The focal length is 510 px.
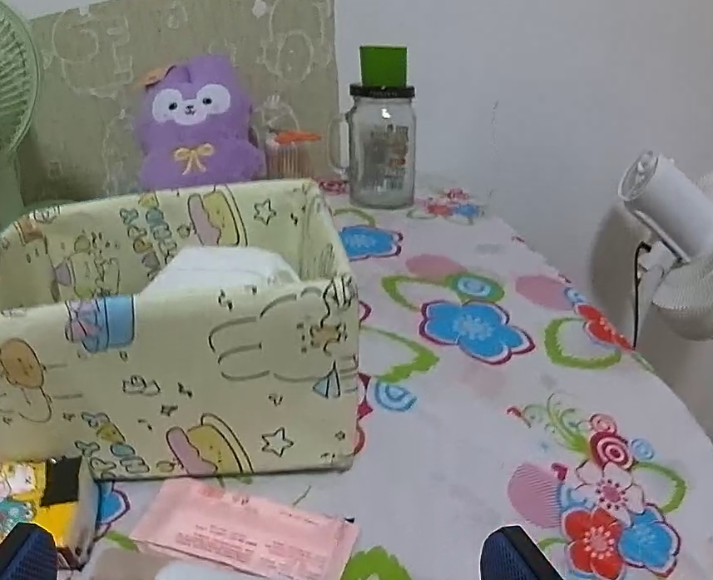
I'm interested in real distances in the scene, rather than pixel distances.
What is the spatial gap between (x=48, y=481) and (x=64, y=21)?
61.2 cm

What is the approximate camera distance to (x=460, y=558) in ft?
0.61

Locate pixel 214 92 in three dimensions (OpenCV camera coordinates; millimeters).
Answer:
(-153, -234, 549)

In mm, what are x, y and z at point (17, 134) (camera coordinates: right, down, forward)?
(-327, -174, 420)

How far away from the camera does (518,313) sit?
37.4cm

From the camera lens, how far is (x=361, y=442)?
9.72 inches

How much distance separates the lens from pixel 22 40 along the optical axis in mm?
373

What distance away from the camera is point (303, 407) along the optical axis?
0.20 meters

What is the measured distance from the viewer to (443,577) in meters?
0.18

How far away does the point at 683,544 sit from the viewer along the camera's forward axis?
188 millimetres

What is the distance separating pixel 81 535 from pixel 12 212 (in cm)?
49.1

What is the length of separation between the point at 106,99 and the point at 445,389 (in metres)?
0.57

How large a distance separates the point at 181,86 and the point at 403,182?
0.908 ft

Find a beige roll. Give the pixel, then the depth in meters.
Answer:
(123,576), 0.153 meters

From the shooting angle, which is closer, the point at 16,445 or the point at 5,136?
the point at 16,445

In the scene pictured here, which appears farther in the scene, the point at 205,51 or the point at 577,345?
the point at 205,51

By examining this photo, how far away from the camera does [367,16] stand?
60.8 centimetres

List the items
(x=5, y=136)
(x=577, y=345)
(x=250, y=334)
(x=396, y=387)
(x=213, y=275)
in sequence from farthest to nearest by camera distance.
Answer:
(x=5, y=136) > (x=577, y=345) > (x=396, y=387) > (x=213, y=275) > (x=250, y=334)
